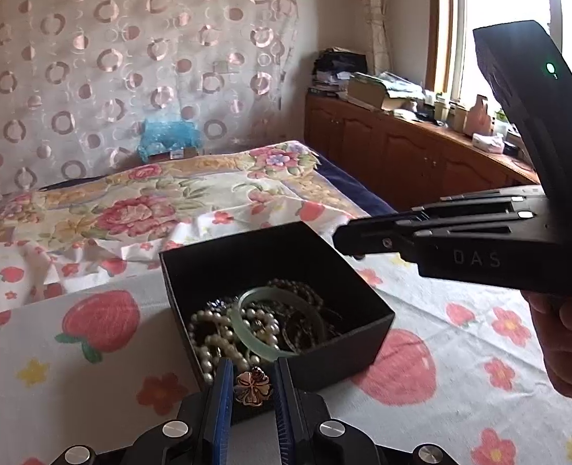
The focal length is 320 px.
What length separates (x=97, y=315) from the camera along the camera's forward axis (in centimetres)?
24.2

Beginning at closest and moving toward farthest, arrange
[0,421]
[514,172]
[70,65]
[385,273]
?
[0,421], [385,273], [514,172], [70,65]

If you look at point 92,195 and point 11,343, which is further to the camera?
point 92,195

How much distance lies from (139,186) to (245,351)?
1.109 meters

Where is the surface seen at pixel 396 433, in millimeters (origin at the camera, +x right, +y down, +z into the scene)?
(78, 129, 175)

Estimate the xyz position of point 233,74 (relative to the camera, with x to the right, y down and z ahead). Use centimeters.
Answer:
(-30.5, -102.5, 186.4)

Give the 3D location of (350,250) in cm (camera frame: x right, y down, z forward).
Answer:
(3.7, 1.0, 18.1)

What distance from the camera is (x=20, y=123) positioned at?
1.324 m

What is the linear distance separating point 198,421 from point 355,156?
77.06 inches

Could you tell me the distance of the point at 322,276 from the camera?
0.267m

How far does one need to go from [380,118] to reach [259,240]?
162.1 cm

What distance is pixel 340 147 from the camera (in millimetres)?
2012

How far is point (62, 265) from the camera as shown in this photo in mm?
699

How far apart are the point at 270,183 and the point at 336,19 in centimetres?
163.7

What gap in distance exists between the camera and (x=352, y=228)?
17.8 cm

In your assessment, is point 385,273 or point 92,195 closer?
point 385,273

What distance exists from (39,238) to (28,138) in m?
1.118

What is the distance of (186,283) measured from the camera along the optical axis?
24.5 centimetres

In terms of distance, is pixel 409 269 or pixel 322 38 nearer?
pixel 409 269

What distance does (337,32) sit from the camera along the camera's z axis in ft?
6.598

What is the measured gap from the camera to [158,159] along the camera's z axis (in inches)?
66.04

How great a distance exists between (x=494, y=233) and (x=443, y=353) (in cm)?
17.2

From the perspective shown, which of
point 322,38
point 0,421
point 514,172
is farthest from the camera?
point 322,38
